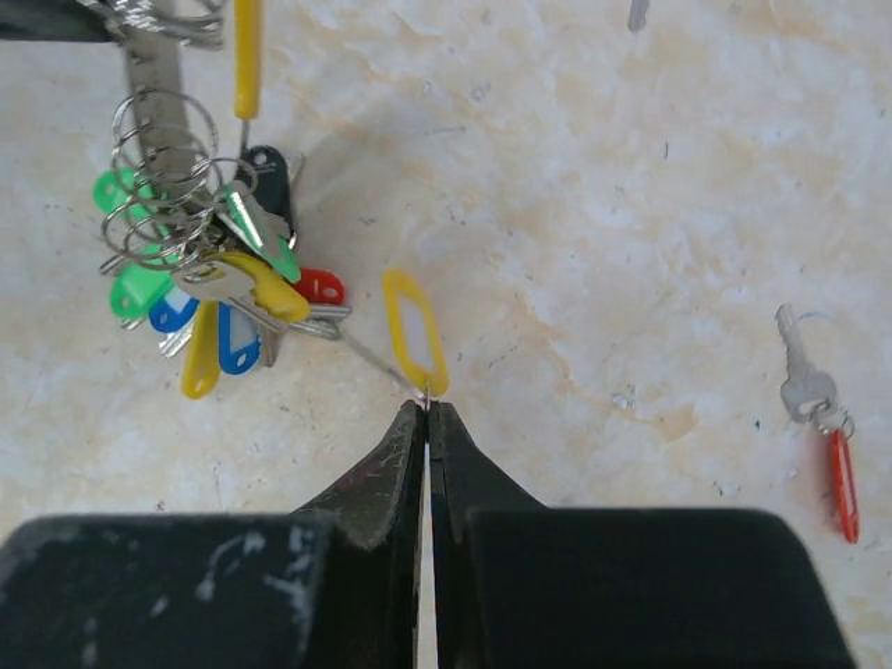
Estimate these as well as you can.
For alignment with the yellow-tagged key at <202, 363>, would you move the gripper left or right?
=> left
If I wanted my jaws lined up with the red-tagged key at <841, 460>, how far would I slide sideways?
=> right by 7 in
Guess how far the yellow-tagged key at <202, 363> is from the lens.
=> approximately 8 in
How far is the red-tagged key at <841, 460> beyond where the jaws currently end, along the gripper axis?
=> approximately 1 in
